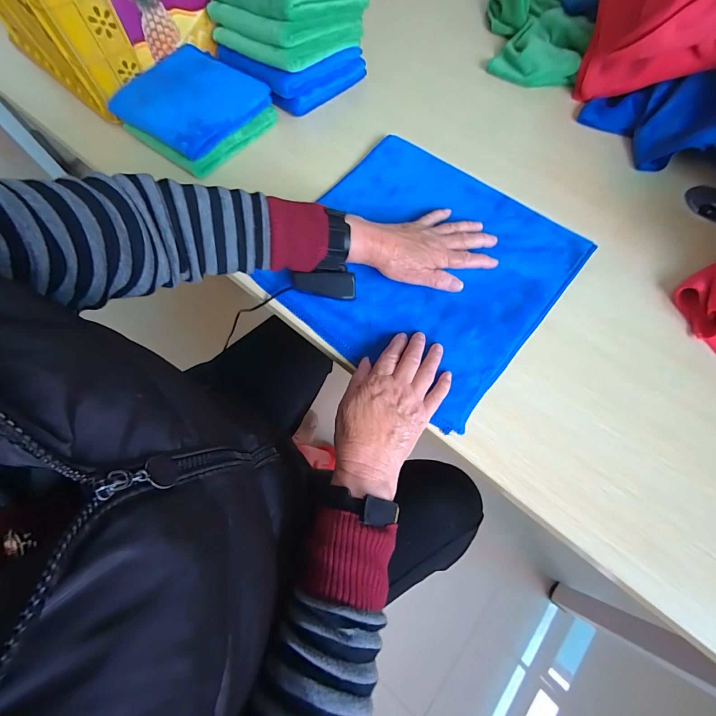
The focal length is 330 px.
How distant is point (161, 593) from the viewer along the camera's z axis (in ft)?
0.411

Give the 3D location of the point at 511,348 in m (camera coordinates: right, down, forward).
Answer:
(0.173, -0.011, 0.371)

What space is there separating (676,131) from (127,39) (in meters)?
0.811

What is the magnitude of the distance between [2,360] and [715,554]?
530mm

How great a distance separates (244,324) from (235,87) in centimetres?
35.1

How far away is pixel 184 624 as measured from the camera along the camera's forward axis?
12.6 cm

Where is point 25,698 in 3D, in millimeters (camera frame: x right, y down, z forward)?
(-98, 100, 97)

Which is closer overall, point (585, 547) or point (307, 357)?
point (585, 547)

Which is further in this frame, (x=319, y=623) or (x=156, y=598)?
(x=319, y=623)

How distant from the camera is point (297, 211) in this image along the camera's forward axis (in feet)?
1.117

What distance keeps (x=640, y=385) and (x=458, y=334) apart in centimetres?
20.9

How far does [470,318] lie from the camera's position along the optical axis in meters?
0.381

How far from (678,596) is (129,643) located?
0.413 meters

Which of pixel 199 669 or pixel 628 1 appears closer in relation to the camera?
pixel 199 669

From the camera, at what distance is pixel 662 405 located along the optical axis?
0.356m

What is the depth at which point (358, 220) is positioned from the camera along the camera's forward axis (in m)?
0.361

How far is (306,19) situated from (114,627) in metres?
0.656

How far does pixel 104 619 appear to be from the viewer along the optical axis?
0.371 feet

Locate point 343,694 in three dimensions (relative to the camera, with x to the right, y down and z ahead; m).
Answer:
(-0.009, 0.212, 0.208)

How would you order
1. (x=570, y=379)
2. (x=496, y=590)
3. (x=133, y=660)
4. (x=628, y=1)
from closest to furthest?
(x=133, y=660) → (x=570, y=379) → (x=628, y=1) → (x=496, y=590)

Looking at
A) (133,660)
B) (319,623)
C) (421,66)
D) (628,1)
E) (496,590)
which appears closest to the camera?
(133,660)

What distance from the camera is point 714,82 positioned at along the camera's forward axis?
46.2 centimetres

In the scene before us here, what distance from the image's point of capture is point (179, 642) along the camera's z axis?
4.78 inches
